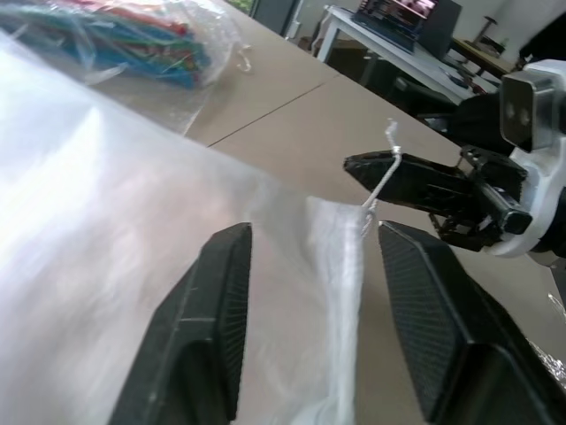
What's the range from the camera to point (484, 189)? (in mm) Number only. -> 199
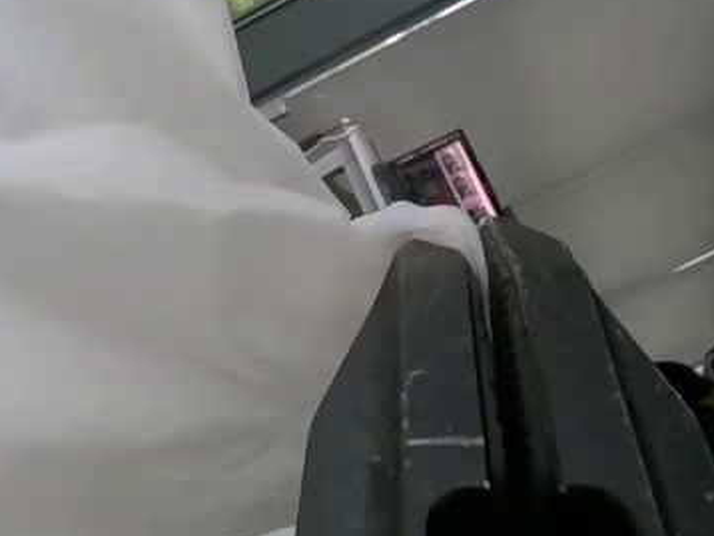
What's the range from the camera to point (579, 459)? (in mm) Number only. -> 61
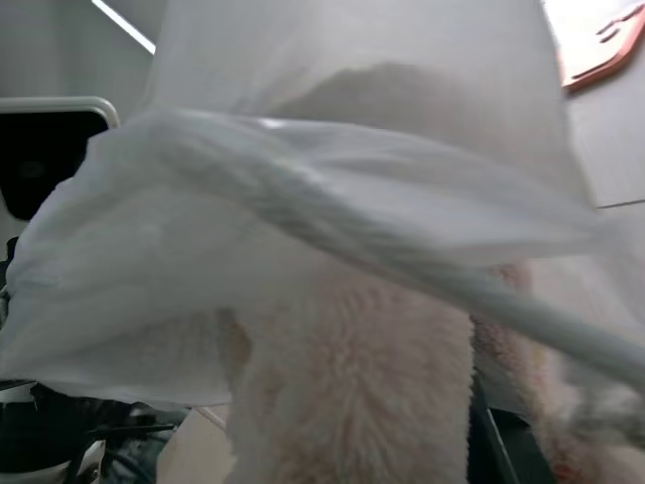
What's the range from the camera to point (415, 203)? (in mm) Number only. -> 53
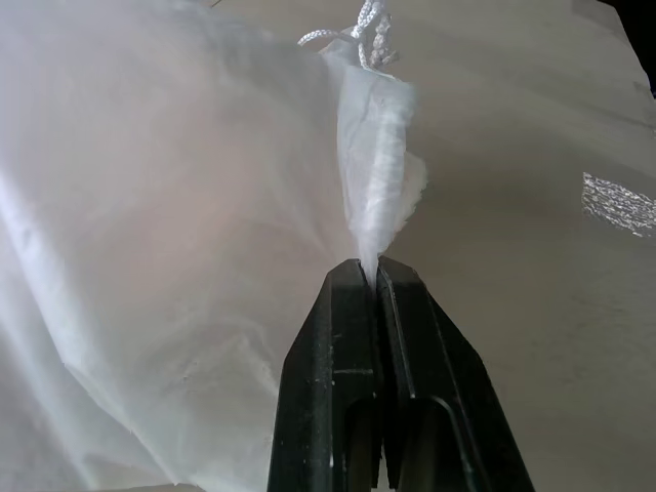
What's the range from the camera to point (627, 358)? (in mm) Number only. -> 184
